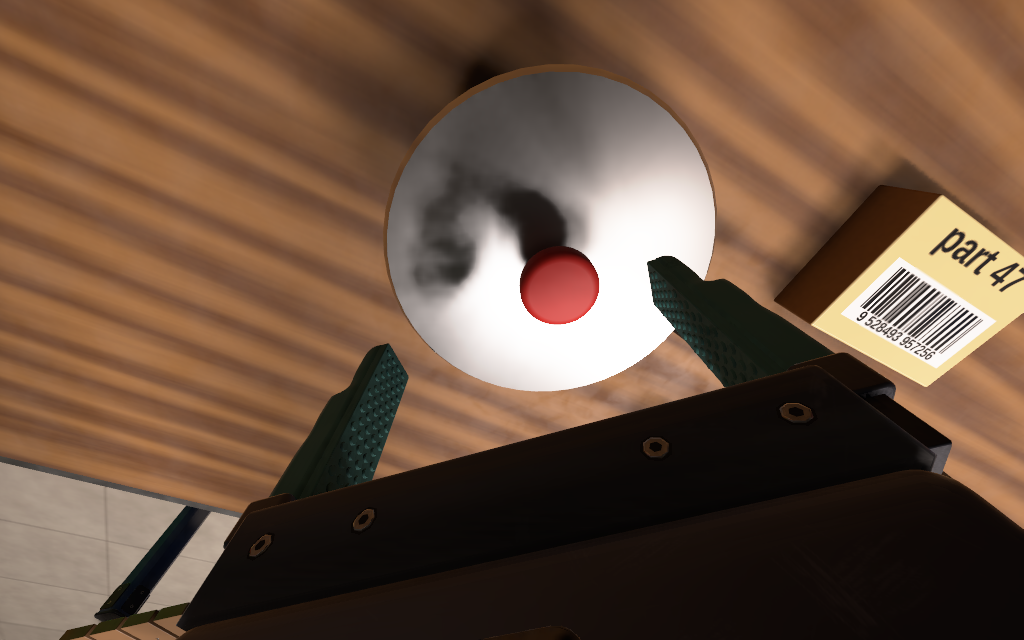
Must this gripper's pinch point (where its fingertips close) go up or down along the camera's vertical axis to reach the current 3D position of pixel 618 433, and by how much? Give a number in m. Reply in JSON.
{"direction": "down", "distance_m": 0.018}

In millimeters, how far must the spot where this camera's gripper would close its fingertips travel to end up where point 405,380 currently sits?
57

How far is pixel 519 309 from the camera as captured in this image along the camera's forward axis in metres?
0.198

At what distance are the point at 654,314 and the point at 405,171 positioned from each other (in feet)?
0.495

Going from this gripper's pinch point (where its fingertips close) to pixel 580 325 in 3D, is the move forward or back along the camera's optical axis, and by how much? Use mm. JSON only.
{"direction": "forward", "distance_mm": 52}

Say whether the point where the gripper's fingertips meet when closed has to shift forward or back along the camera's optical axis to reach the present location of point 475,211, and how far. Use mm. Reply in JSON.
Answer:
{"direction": "forward", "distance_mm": 20}

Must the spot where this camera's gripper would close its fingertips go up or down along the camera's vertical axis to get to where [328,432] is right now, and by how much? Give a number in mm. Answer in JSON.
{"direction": "down", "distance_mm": 33}

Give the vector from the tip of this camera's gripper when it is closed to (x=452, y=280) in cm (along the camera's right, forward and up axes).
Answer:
(-3.4, 3.7, 2.2)

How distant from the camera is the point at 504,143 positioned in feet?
0.527

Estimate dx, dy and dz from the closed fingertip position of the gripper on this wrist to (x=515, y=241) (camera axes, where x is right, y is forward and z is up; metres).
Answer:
(-0.001, 0.027, 0.041)

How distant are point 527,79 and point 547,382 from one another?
160 mm

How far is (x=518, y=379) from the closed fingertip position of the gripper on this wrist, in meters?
0.081

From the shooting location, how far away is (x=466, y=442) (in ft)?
1.416

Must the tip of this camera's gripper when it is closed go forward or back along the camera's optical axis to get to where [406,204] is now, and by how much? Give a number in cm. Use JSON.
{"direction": "forward", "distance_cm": 2.0}

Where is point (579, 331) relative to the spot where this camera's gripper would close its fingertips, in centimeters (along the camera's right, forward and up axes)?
(3.6, 5.4, -0.5)

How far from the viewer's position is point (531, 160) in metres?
0.163

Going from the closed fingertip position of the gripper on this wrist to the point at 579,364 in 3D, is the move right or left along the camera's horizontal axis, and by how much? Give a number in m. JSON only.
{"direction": "right", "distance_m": 0.038}

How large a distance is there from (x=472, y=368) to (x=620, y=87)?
0.161 meters

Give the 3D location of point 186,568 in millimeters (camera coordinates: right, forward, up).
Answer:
(-1824, 2017, -1392)

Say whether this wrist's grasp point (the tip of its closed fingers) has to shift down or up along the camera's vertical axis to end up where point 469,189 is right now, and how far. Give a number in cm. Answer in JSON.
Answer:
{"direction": "up", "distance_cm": 6.3}
